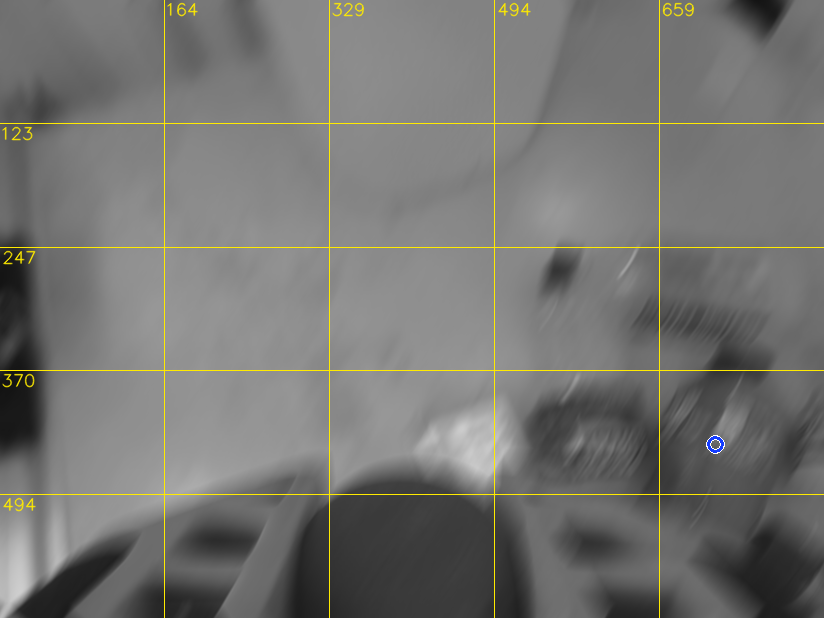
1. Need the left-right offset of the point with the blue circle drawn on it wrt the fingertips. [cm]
right by 16.7 cm
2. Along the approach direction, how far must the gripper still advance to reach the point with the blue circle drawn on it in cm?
14.7 cm
